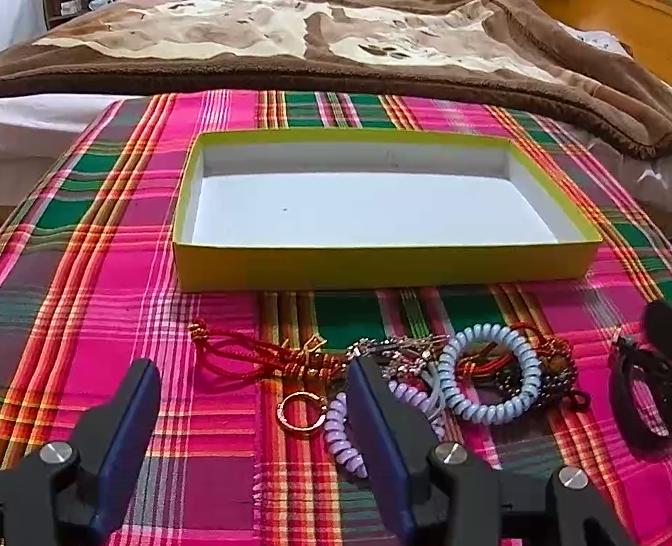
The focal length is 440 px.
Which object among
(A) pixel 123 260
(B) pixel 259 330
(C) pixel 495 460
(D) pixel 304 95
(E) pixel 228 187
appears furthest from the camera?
(D) pixel 304 95

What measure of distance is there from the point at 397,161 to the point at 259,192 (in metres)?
0.123

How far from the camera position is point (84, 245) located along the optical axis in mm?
251

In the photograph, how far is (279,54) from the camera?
763 mm

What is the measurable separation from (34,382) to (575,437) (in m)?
0.273

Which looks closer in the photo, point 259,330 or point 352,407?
point 352,407

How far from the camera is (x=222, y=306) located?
0.753 feet

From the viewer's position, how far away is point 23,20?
1.528 m

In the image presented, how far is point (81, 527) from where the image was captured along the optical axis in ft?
0.184

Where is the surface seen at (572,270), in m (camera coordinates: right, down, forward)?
(0.166, 0.000, 0.272)

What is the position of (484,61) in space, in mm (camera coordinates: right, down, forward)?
(421, -549, 1027)

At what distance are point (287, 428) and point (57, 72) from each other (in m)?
0.676

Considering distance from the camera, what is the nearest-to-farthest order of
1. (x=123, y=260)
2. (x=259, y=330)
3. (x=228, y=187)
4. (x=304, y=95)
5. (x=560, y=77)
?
(x=259, y=330) < (x=123, y=260) < (x=228, y=187) < (x=304, y=95) < (x=560, y=77)

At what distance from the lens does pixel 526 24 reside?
51.43 inches

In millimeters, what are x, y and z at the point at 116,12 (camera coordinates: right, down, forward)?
(-660, -836, 1076)

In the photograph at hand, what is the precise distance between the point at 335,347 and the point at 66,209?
224 millimetres

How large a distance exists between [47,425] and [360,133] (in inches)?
11.89

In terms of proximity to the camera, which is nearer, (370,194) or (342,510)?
(342,510)

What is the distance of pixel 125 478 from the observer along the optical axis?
0.246 ft

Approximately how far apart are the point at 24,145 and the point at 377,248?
1.867 feet

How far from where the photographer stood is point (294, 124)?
417 millimetres

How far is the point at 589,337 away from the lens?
0.241m

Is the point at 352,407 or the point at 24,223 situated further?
the point at 24,223
